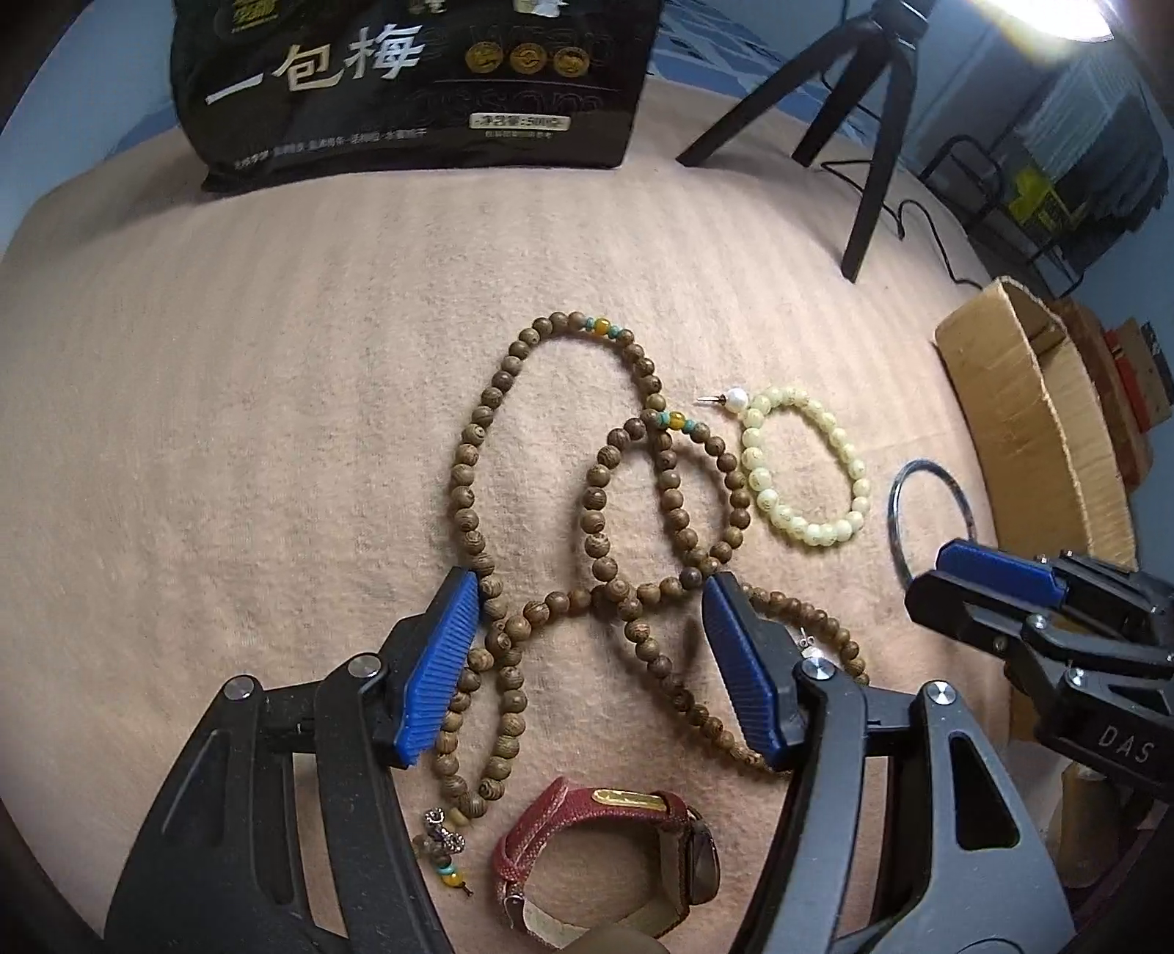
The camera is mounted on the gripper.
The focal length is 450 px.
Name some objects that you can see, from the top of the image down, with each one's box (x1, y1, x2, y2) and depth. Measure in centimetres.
- brown wooden bead necklace: [433, 312, 868, 827], 11.1 cm
- pearl earring: [699, 386, 871, 547], 15.4 cm

